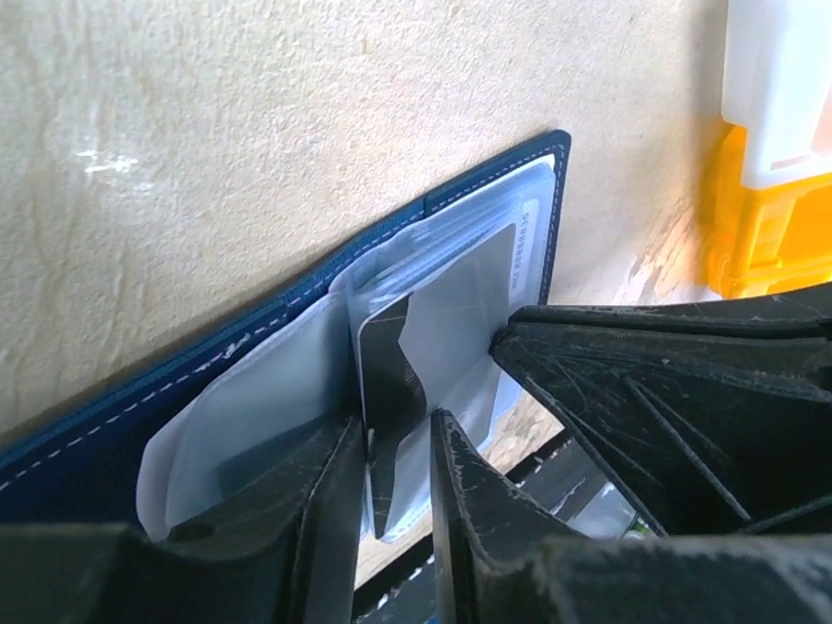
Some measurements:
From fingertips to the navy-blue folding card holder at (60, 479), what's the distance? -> 77 mm
